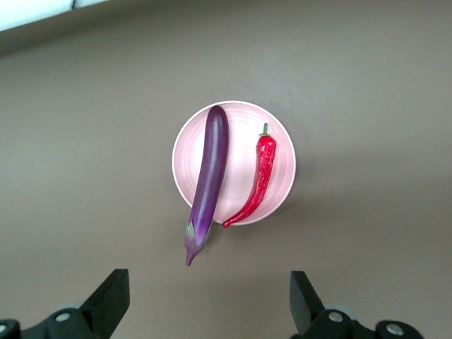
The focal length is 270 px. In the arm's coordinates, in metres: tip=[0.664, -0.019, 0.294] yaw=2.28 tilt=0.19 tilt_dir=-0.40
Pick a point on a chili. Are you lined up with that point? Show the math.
Chili: pixel (260, 181)
Where the gripper would land: (252, 179)
Offset right in the picture ≈ 0.013 m
Offset up in the picture ≈ 0.002 m
Picture right, in the arm's axes = (cos(yaw), sin(yaw)) = (cos(2.28), sin(2.28)) = (-0.651, 0.759)
Picture up, in the arm's axes = (-sin(yaw), cos(yaw)) = (-0.759, -0.651)
Move = offset right × picture right + offset up × picture up = 0.013 × (-0.651, 0.759) + 0.002 × (-0.759, -0.651) = (-0.010, 0.009) m
Target = tip + move = (0.664, -0.019) + (-0.010, 0.009) = (0.654, -0.010) m
Distance to move = √((-0.010)² + 0.009²) = 0.013 m
Lined up (within 0.02 m)? 0.013 < 0.02, so yes
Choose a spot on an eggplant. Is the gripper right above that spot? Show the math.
Eggplant: pixel (210, 181)
Where the gripper would land: (252, 179)
Offset right in the picture ≈ -0.061 m
Offset up in the picture ≈ 0.005 m
Picture right, in the arm's axes = (cos(yaw), sin(yaw)) = (cos(2.28), sin(2.28)) = (-0.651, 0.759)
Picture up, in the arm's axes = (-sin(yaw), cos(yaw)) = (-0.759, -0.651)
Move = offset right × picture right + offset up × picture up = -0.061 × (-0.651, 0.759) + 0.005 × (-0.759, -0.651) = (0.036, -0.050) m
Target = tip + move = (0.664, -0.019) + (0.036, -0.050) = (0.700, -0.069) m
Distance to move = √(0.036² + (-0.050)²) = 0.062 m
Lined up (within 0.02 m)? 0.062 ≥ 0.02, so no
